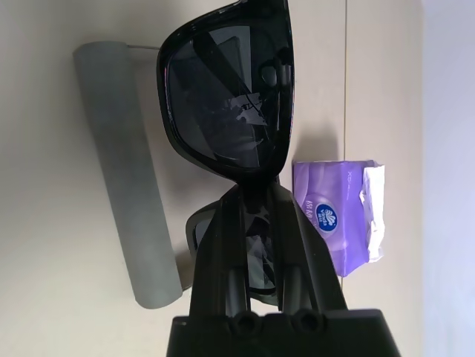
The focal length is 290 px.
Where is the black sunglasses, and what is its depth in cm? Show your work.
Location: (226, 96)
Edge pixels: (158, 91), (292, 91)
Size in pixels = 292 − 158 = 134 px
Physical size ≈ 5.2 cm
Distance from the camera = focal length × physical size / size in pixels = 290 × 5.2 / 134 = 11.3 cm
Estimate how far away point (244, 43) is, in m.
0.10
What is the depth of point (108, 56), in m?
0.16
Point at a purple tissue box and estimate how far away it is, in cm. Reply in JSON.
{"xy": [322, 204], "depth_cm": 30.6}
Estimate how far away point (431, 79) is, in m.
0.88
